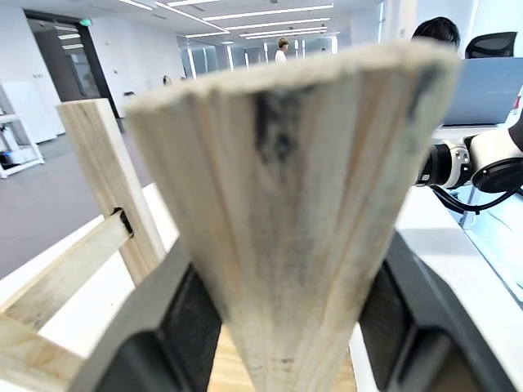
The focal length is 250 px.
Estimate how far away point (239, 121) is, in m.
0.044
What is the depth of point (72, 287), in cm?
13.7
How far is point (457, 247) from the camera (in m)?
0.369
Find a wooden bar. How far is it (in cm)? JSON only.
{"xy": [93, 132], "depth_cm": 15.1}
